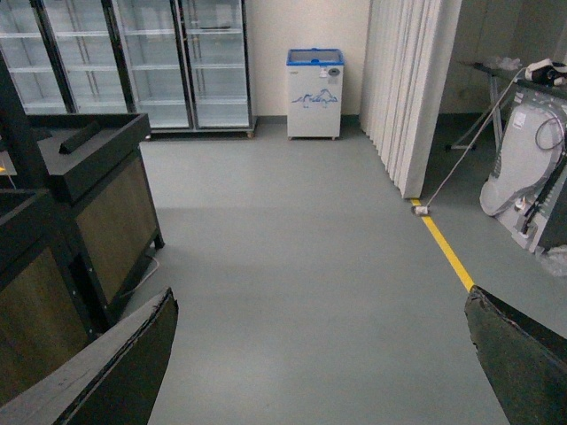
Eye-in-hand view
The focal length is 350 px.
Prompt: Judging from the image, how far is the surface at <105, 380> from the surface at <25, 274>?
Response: 101.7 cm

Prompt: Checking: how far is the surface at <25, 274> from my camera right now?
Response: 87.6 cm

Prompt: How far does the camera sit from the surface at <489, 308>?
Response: 8.9 cm

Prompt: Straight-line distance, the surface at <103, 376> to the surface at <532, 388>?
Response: 9.1 cm

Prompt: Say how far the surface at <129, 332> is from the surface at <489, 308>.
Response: 8.8 cm

